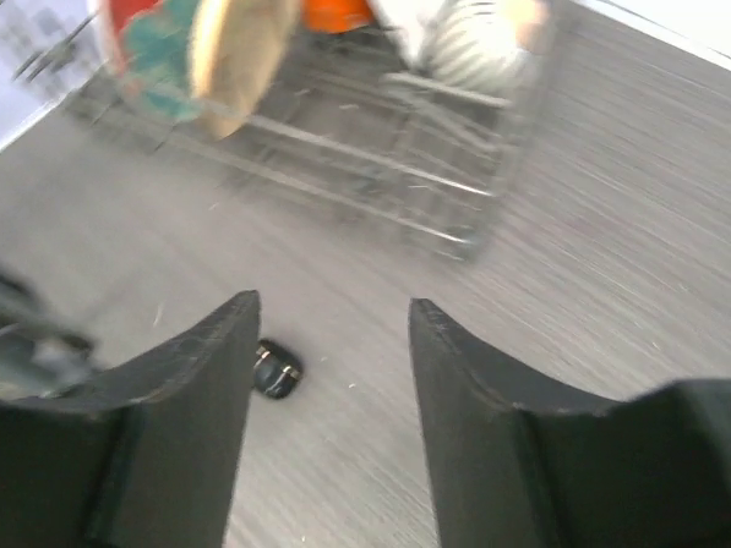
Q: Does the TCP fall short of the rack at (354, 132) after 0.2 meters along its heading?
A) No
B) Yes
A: B
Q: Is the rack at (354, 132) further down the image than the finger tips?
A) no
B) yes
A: A
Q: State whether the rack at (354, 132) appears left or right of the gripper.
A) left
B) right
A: B
